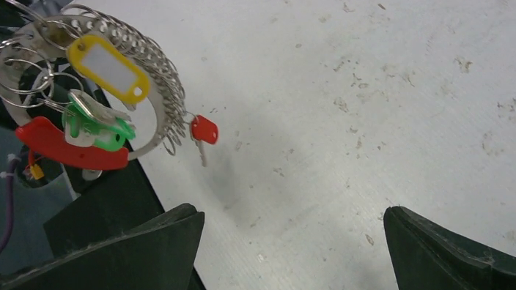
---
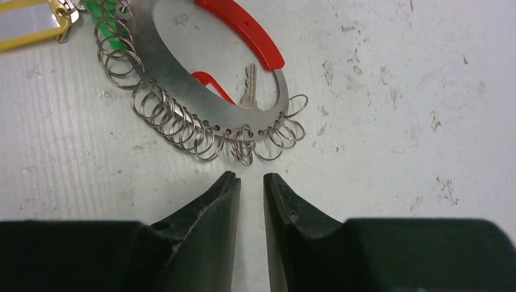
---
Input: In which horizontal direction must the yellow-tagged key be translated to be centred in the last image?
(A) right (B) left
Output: A
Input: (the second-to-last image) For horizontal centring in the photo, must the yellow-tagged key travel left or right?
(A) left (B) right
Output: B
